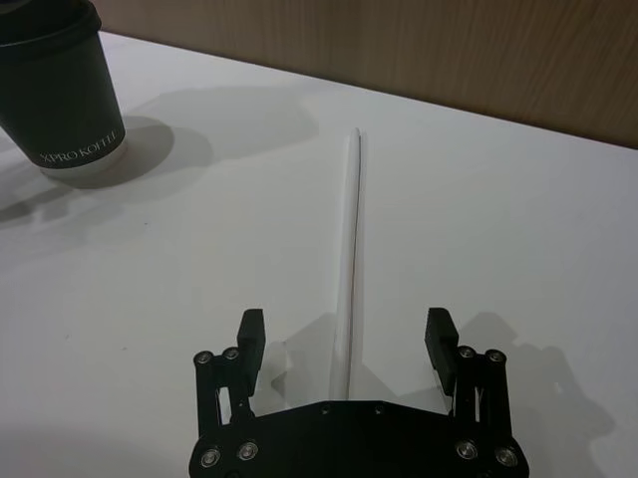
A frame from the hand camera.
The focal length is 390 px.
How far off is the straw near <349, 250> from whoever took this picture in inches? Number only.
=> 9.2
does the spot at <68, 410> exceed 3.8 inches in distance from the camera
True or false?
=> true
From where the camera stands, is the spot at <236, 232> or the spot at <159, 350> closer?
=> spot at <159, 350>
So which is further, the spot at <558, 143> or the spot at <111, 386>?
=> spot at <558, 143>
